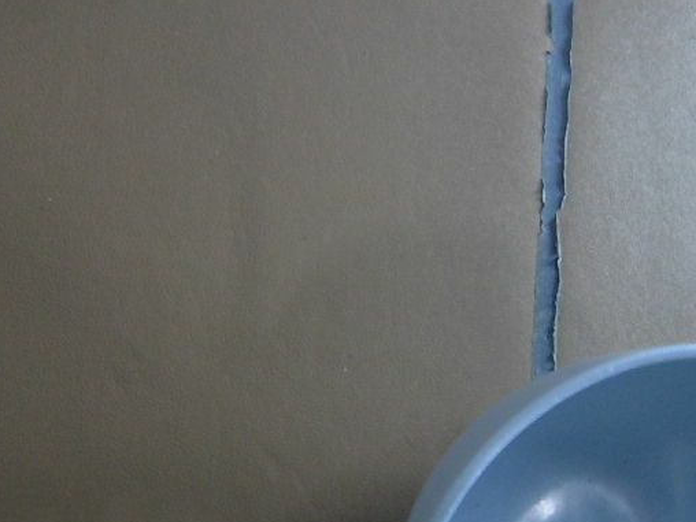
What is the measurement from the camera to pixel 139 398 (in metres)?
0.184

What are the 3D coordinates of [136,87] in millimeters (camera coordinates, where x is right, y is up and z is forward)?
(-63, 52, 192)

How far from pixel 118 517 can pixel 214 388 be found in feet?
0.147

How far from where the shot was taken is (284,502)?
0.191 meters

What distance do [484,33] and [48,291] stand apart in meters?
0.162

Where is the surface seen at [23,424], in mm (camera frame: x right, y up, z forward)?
(-91, -46, 176)

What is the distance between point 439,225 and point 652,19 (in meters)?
0.115

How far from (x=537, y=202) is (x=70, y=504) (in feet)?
0.571

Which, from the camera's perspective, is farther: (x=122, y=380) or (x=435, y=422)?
(x=435, y=422)

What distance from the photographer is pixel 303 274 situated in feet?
0.651

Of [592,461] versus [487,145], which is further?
[487,145]

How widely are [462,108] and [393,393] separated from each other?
0.320 ft

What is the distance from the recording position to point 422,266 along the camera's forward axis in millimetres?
208

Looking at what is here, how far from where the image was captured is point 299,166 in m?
0.201

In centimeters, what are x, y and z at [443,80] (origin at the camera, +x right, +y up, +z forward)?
(3.2, 6.0, 21.5)

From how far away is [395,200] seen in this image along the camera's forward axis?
20.8 centimetres

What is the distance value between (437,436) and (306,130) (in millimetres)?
106

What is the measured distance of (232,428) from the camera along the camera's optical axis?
0.189m

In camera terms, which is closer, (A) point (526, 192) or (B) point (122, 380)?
(B) point (122, 380)

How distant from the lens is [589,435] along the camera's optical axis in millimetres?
181

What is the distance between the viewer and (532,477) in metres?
0.185
